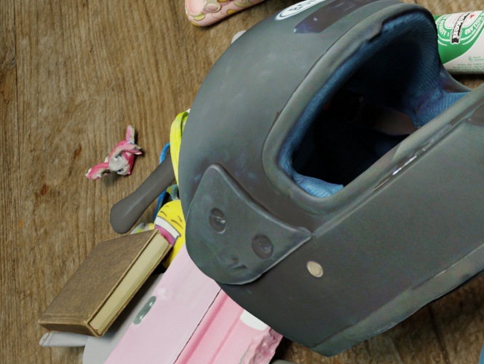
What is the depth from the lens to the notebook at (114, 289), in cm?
86.3
